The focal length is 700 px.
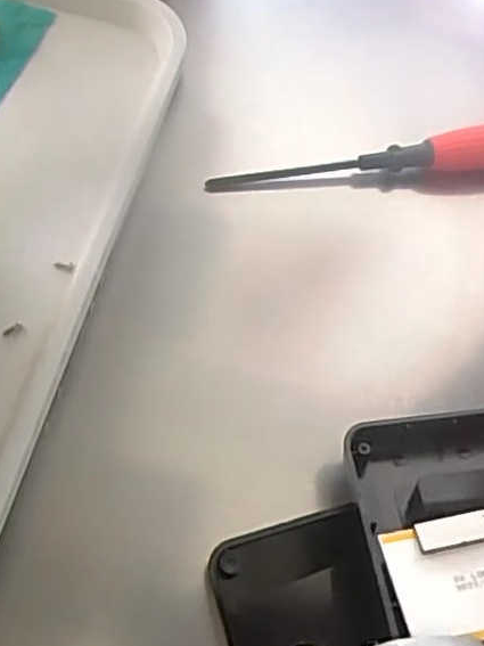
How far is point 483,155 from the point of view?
16.55 inches

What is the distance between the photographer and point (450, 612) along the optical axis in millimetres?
276

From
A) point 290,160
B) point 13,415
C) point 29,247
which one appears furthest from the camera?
point 290,160

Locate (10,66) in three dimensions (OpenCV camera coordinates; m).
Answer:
(-0.143, -0.159, 0.409)

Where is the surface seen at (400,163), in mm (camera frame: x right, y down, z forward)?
(95, -96, 416)

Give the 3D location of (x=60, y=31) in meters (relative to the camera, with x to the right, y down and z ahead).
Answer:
(-0.116, -0.187, 0.424)

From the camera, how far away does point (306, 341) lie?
2.653ft

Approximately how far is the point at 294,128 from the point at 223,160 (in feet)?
0.292

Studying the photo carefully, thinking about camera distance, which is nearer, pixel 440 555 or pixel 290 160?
pixel 440 555

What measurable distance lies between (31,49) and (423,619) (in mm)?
372

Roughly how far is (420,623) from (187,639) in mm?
558

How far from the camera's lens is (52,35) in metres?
0.421

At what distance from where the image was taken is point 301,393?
817 mm

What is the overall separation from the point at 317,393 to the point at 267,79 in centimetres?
35.7

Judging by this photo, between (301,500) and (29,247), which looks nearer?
(29,247)

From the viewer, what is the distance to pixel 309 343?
0.808 meters

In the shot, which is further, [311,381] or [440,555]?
[311,381]

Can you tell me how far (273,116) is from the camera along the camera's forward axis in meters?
0.754

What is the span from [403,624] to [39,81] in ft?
1.122

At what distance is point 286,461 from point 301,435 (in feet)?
0.111

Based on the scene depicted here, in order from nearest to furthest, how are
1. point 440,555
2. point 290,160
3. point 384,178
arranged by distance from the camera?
point 440,555 < point 384,178 < point 290,160

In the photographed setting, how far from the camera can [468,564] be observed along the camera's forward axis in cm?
28.5

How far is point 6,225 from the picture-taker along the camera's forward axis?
36.7 cm
